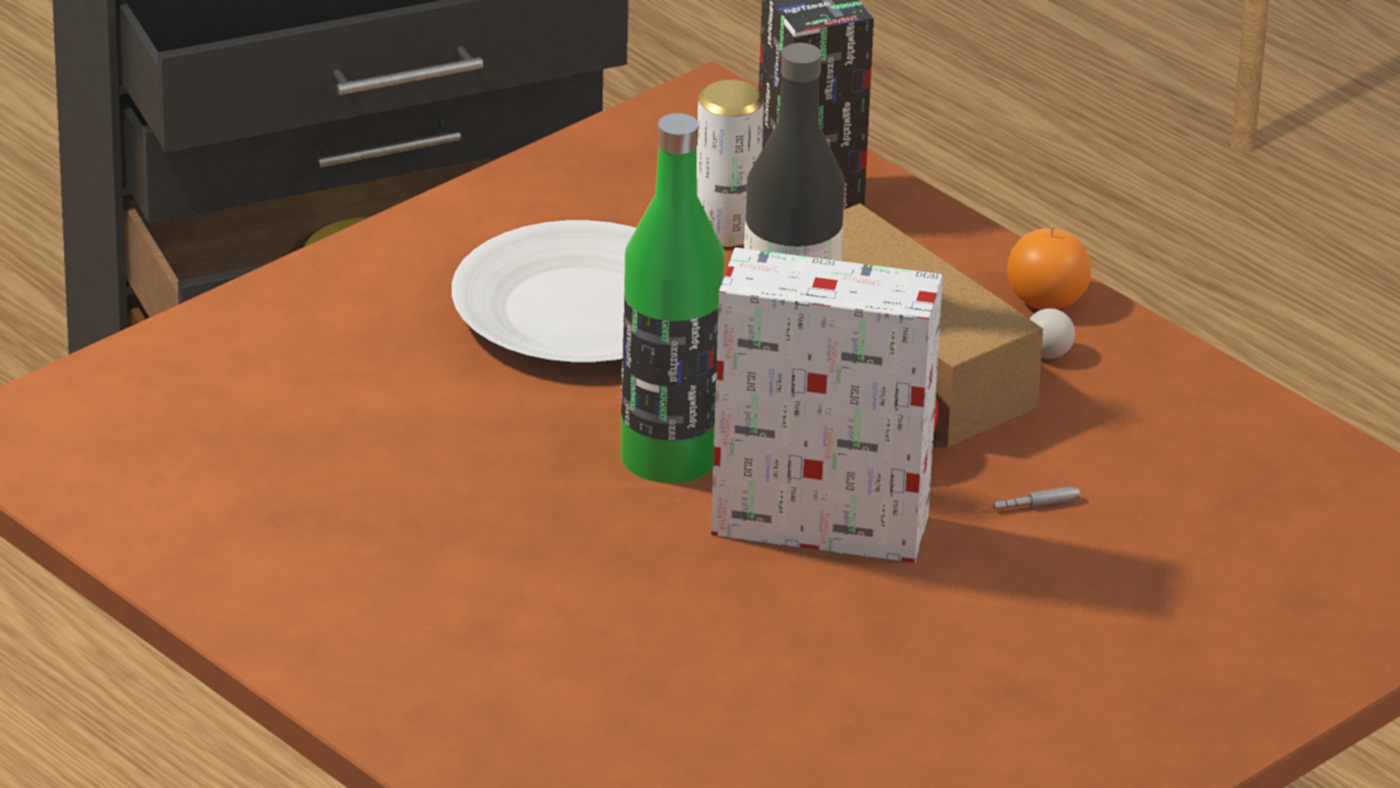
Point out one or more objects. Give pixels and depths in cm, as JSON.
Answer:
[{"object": "plate", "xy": [548, 290], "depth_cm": 447.6}, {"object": "box", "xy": [825, 404], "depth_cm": 412.0}]

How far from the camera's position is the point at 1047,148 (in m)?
6.37

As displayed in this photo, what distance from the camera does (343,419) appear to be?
14.183 ft

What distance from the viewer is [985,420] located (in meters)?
4.33

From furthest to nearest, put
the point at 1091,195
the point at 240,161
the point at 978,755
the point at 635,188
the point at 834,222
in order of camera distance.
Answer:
the point at 1091,195 → the point at 240,161 → the point at 635,188 → the point at 834,222 → the point at 978,755

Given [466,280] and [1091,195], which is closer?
[466,280]

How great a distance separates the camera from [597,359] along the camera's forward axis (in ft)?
14.31

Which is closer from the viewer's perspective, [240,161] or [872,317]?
[872,317]

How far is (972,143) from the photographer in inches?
251.10

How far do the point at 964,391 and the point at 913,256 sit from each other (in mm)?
154

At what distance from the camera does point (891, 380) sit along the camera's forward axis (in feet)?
13.44

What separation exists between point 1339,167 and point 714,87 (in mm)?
1997

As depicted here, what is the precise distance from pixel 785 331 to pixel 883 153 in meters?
2.28

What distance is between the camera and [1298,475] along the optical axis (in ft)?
14.09

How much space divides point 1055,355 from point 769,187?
304 mm

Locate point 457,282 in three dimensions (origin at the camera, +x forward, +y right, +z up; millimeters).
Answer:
(4450, -195, 90)

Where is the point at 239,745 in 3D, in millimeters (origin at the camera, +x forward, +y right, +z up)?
(5411, -450, -344)

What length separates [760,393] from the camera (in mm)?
4126
